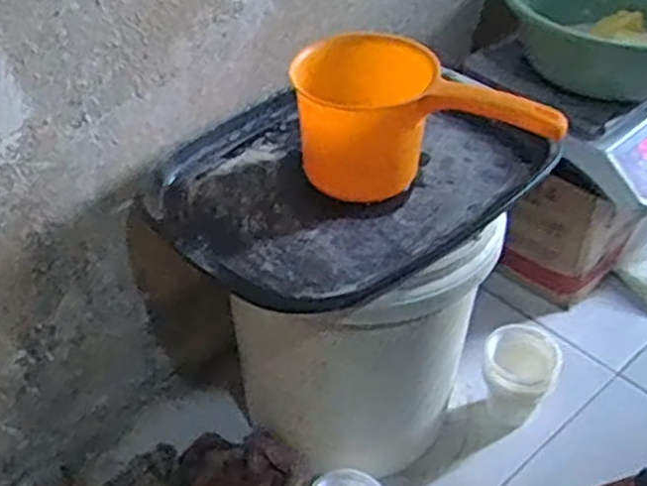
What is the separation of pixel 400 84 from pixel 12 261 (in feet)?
1.393

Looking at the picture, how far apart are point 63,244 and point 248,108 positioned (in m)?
0.249

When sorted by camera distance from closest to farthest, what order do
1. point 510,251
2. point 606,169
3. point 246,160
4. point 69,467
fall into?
point 246,160 → point 69,467 → point 606,169 → point 510,251

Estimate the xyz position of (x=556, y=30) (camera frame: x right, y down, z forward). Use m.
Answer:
(0.323, -0.296, 1.120)

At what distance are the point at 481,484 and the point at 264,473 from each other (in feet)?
0.919

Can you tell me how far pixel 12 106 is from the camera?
0.684 m

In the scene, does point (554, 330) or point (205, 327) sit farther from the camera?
point (554, 330)

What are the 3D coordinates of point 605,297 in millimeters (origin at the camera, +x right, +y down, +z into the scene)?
(440, 84, 1262)

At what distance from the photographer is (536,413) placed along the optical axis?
43.04 inches

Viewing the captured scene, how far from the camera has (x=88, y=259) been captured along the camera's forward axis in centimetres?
83.2

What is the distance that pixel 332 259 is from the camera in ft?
2.395

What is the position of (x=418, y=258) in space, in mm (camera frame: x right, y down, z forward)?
(87, 14, 732)

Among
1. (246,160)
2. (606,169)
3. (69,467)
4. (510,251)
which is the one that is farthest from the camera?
(510,251)

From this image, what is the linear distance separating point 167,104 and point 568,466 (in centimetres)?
68.5

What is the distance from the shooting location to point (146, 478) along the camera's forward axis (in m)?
0.884

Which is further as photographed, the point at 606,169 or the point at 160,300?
the point at 606,169

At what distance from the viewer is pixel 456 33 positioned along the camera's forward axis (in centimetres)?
116.3

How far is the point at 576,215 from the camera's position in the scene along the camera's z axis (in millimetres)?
1147

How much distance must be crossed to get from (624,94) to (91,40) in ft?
2.889

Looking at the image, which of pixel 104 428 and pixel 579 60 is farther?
pixel 579 60

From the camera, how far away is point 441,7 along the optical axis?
1.118 metres

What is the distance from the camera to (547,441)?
105.6 centimetres

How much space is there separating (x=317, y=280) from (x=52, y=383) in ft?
1.209
